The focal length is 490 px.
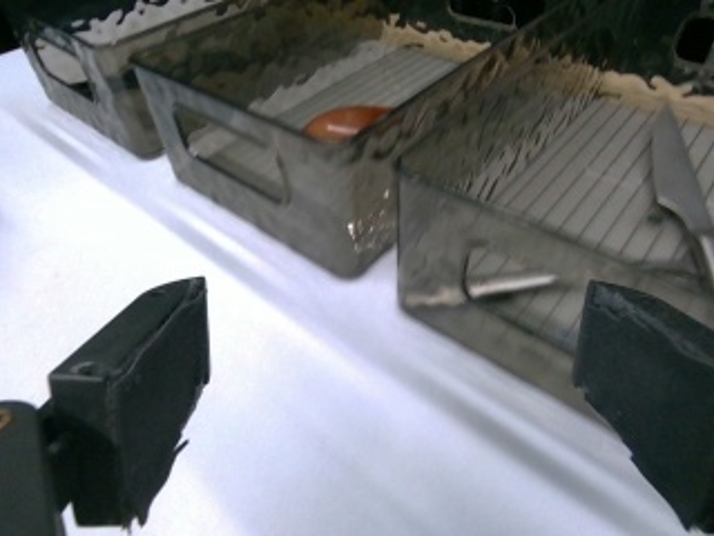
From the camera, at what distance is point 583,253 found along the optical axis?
135mm

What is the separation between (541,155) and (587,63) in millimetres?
73

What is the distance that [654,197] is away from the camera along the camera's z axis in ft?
0.877

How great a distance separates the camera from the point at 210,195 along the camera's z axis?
0.277 meters

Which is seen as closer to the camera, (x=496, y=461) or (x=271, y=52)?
(x=496, y=461)

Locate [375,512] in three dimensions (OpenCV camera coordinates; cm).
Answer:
(0.6, 8.2, 16.2)

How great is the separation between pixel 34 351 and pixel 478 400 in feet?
0.644

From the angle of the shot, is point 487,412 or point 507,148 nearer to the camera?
point 487,412

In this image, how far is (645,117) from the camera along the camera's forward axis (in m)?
0.326

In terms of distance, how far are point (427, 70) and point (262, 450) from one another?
323 millimetres

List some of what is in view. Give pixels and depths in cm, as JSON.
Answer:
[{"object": "knife", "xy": [690, 202], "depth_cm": 26.0}]

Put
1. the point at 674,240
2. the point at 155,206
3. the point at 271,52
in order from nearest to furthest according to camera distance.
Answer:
the point at 674,240, the point at 155,206, the point at 271,52

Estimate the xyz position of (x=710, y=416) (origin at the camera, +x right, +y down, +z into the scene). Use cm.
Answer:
(4.7, 2.0, 6.6)

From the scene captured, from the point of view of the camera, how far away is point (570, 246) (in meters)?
0.137

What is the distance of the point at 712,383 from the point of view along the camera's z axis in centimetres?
6.6

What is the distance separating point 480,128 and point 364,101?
140mm

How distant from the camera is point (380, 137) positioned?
0.192m

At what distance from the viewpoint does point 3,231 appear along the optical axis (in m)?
0.277
